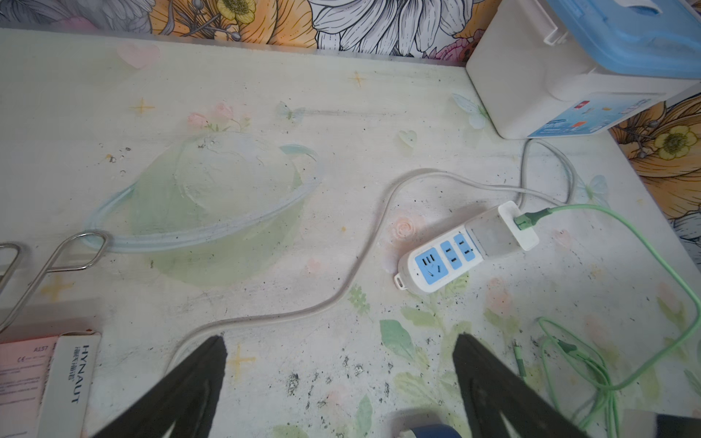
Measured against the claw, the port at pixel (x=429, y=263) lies right.
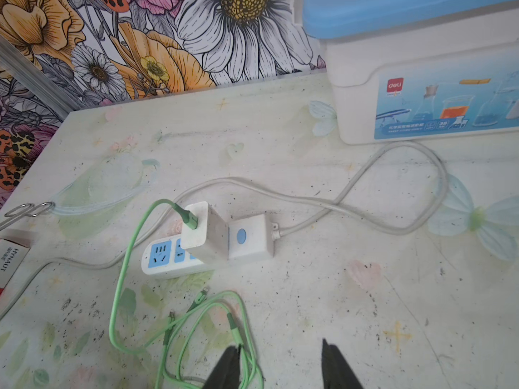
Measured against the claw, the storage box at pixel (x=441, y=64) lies right.
